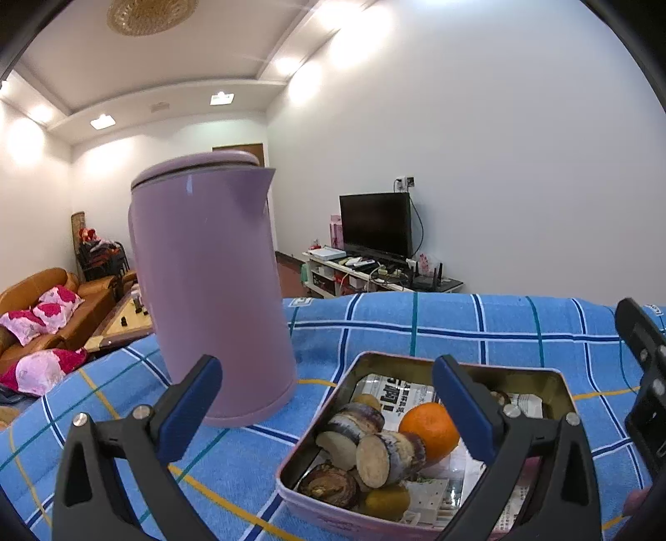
How far away does the surface at (519, 321) sit from the point where this was shot? Reply in plain English. -> Looks like 23.2 centimeters.
How far away does the surface at (273, 424) sit from the point where this was shot? Reply in plain English. -> Looks like 20.4 centimeters.
How far away does the surface at (198, 98) sit from the point where this was shot? Reply in plain English. -> Looks like 270.5 centimeters.
How far away does the surface at (356, 476) sit from the point where this was shot? Reply in plain English. -> Looks like 13.5 centimeters.
How far away does the surface at (403, 239) sit from the point where this was shot? Reply in plain English. -> Looks like 163.8 centimeters.
How far away does the surface at (356, 425) sit from the point where this was shot? Reply in plain English. -> Looks like 15.5 centimeters.
In this picture, how far from the camera is the surface at (479, 187)? Reply in plain English. -> About 117.8 centimeters from the camera.
In three-dimensional space, how far apart are the surface at (198, 98) and the surface at (519, 321)? Reply in plain English. -> Estimated: 433.7 centimeters.
